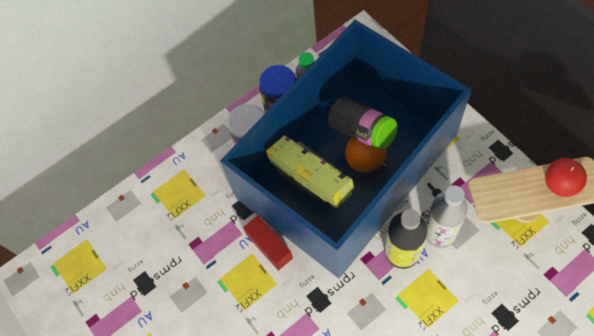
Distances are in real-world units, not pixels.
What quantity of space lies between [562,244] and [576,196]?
0.109m

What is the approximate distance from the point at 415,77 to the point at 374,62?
10.0 centimetres

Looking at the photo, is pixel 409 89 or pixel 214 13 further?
pixel 214 13

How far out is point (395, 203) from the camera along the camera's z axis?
1170 mm

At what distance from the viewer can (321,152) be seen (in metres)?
1.274

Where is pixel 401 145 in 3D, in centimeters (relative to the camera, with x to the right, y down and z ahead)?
(21.0, -4.4, 126.7)

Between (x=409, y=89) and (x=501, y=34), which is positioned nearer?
(x=409, y=89)

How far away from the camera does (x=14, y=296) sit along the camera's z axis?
3.931 ft

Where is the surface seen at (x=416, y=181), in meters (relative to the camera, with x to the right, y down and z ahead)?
(0.229, 0.026, 1.212)

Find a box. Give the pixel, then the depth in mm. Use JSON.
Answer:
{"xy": [311, 171], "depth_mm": 1108}

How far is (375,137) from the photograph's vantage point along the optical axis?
1.121 metres

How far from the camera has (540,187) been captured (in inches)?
43.75

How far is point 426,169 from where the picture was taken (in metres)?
1.228

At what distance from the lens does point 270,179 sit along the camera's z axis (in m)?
1.258

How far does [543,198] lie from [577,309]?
204 mm

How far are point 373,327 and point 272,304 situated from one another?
0.610 ft

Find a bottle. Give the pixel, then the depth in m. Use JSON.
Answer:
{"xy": [405, 239], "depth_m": 1.040}

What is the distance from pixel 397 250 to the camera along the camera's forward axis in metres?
1.079
